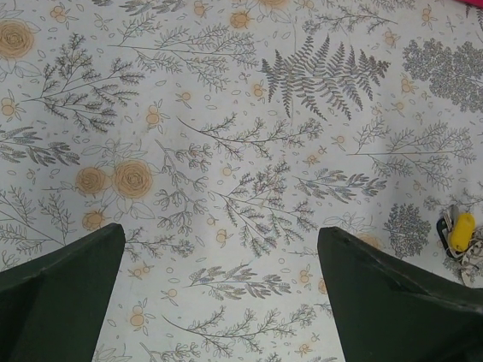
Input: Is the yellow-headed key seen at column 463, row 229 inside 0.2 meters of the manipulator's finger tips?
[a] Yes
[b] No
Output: b
